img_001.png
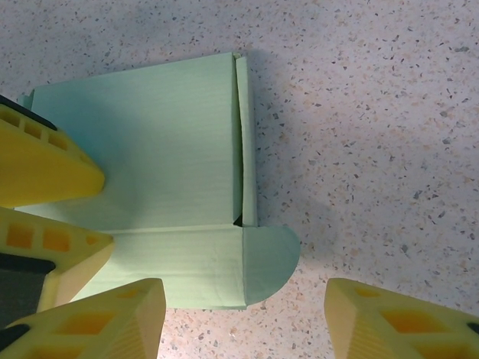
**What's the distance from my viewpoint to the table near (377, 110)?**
Approx. 7 inches

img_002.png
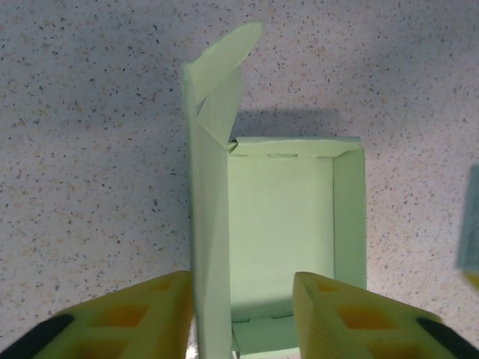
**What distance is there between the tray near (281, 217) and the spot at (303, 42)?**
Approx. 6 inches

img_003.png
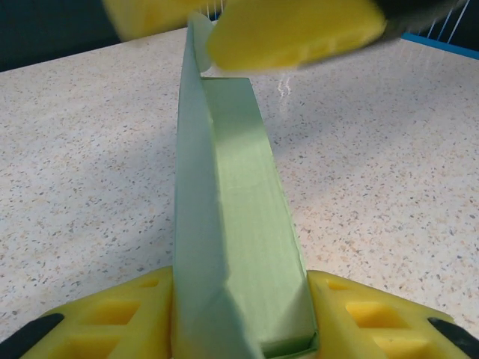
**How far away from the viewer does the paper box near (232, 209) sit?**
Approx. 3 inches

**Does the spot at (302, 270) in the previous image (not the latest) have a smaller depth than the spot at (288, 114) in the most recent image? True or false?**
True

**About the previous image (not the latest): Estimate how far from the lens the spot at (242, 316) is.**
Approx. 10 inches

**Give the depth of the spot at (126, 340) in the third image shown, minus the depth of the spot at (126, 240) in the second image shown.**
-7 inches

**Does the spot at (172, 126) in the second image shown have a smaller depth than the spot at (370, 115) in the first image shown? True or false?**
False

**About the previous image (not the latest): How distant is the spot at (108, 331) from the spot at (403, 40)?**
Approx. 13 inches

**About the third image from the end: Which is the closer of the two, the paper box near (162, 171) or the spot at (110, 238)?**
The spot at (110, 238)

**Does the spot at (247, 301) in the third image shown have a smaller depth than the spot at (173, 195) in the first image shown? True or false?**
True

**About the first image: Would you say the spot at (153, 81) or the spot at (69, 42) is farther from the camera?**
The spot at (69, 42)

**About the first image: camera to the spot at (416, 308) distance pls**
Approx. 3 inches

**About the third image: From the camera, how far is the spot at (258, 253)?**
Approx. 3 inches

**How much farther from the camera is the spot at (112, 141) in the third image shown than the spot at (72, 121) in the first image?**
4 inches

